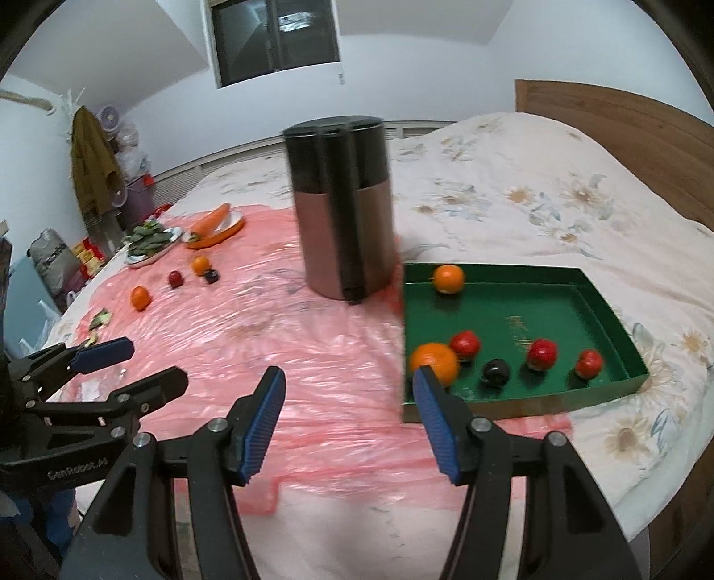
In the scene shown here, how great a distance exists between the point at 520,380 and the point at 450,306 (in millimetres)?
134

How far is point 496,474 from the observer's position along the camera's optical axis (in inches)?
2.05

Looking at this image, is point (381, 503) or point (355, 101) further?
point (355, 101)

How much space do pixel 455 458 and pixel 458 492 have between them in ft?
0.443

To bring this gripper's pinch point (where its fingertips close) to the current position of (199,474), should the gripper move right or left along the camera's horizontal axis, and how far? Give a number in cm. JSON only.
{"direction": "left", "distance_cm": 4.0}

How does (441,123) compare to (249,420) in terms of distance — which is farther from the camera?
(441,123)

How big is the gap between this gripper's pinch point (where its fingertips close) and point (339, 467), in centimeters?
10.7

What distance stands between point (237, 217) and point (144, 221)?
1.734 m

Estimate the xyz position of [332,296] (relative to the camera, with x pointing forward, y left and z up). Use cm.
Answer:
(38.5, 2.4, 0.5)

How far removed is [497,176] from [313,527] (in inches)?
33.07

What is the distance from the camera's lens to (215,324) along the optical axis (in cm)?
34.5

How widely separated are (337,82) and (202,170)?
125.4cm

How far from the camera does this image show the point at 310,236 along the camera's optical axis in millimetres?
347

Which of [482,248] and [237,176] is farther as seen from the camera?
[237,176]

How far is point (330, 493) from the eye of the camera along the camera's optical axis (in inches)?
6.57

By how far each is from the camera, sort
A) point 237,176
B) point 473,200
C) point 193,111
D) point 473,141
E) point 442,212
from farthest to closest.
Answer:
1. point 193,111
2. point 237,176
3. point 473,141
4. point 473,200
5. point 442,212

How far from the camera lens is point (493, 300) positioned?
0.330 metres

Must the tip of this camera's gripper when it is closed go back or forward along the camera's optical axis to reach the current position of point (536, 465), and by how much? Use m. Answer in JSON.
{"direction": "back", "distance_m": 0.072}

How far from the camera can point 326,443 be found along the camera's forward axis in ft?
0.663

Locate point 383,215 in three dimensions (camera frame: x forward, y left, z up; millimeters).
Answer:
(340, -45, 108)

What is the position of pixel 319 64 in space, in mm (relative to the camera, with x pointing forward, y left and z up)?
(1393, 207, 1656)

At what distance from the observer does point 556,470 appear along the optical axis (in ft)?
0.157

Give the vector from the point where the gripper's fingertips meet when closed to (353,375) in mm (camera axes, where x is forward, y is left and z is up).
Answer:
(130, -3, -38)

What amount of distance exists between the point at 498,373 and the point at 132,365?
1.516 feet

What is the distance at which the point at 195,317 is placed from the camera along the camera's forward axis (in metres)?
0.362

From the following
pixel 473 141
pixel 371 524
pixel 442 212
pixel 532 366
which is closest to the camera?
pixel 371 524

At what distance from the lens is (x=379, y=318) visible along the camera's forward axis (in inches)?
13.00
